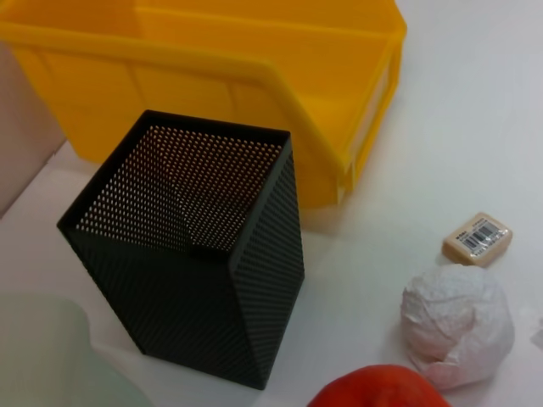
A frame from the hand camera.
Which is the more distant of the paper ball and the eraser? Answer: eraser
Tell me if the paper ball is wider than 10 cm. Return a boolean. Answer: False
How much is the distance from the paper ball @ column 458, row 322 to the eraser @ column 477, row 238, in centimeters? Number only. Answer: 7.5
